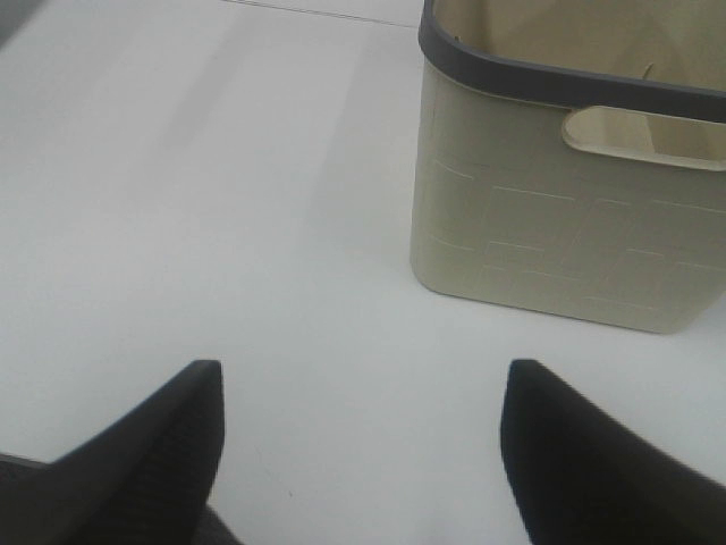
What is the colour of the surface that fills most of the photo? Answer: White
So how far is the beige basket near <567, 193> from the surface at <132, 519>? Answer: 27.3cm
checking depth order, the surface at <580, 337> or the surface at <201, 202> nearer the camera? Answer: the surface at <580, 337>
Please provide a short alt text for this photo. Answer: A container with a dark rim stands on a plain tabletop, with two dark gripper fingers in the foreground.
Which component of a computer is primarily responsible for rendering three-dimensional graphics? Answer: The graphics processing unit (GPU)
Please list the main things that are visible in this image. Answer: A container, a table and two gripper fingers
The surface at <503, 116> is how far from the camera? Answer: 26.9cm
Quick one: depth of the beige basket near <567, 193>? Answer: 30.1cm
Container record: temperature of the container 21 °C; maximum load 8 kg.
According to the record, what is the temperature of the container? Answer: 21 °C
